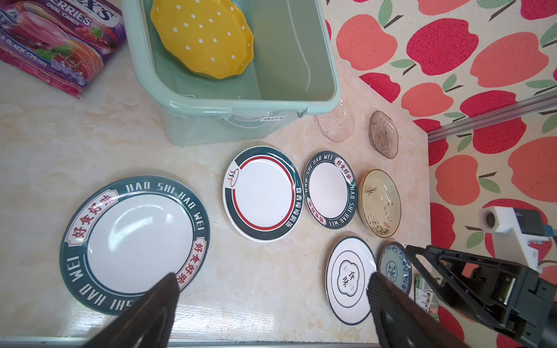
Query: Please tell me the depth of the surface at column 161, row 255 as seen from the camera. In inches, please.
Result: Around 11.8 inches.
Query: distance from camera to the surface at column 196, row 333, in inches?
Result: Looks like 12.2 inches.
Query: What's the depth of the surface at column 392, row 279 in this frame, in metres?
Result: Approximately 0.550 metres.
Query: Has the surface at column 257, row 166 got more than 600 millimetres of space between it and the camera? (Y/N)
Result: N
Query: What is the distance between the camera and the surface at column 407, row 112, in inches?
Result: I'd estimate 30.8 inches.
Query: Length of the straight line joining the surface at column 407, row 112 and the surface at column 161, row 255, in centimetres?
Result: Around 92.6 centimetres.
